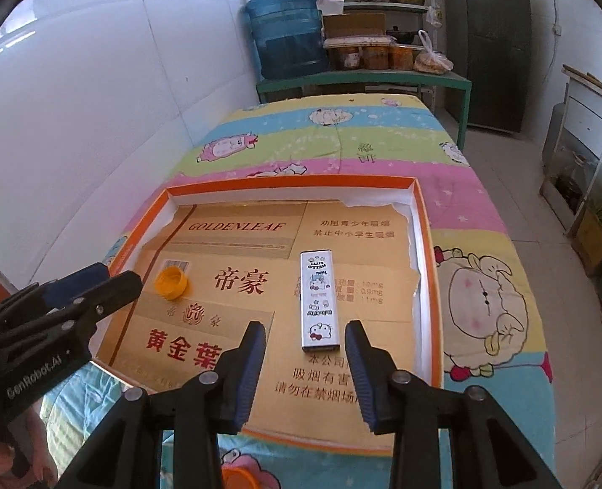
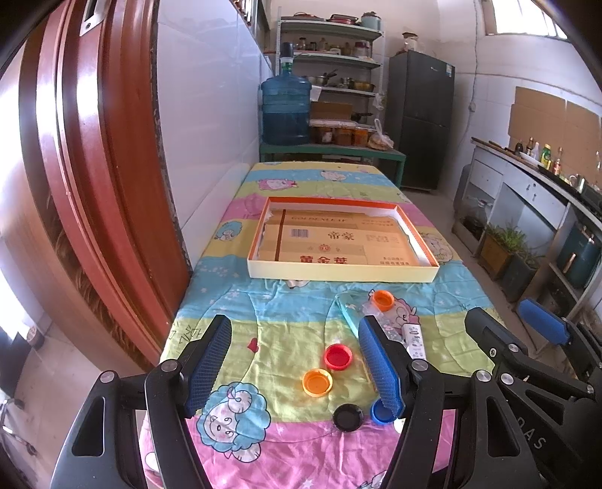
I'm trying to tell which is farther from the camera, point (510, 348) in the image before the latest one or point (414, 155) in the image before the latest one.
Seen from the camera, of point (510, 348) in the image before the latest one and point (414, 155) in the image before the latest one the further one is point (414, 155) in the image before the latest one.
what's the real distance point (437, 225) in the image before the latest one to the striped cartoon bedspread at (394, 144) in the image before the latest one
The real-world distance between point (437, 225) in the image before the latest one and the striped cartoon bedspread at (394, 144) in the image before the latest one is approximately 7.1 inches.
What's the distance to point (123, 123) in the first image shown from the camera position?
The depth at point (123, 123) in the first image shown is 12.4 inches.
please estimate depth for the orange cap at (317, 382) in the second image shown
Seen from the camera, the orange cap at (317, 382) in the second image shown lies at a depth of 8.6 inches.
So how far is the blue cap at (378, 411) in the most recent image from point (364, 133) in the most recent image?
The estimated distance from point (364, 133) in the most recent image to the blue cap at (378, 411) in the most recent image is 52.3 inches.
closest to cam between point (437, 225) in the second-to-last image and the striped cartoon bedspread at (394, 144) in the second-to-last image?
Measured from the camera, the closer of point (437, 225) in the second-to-last image and the striped cartoon bedspread at (394, 144) in the second-to-last image is point (437, 225) in the second-to-last image.
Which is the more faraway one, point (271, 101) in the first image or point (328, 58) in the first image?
Between point (271, 101) in the first image and point (328, 58) in the first image, the object deeper in the scene is point (271, 101) in the first image.
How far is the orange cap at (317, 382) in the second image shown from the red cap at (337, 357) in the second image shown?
Taking depth into account, the orange cap at (317, 382) in the second image shown and the red cap at (337, 357) in the second image shown are 1.5 inches apart.
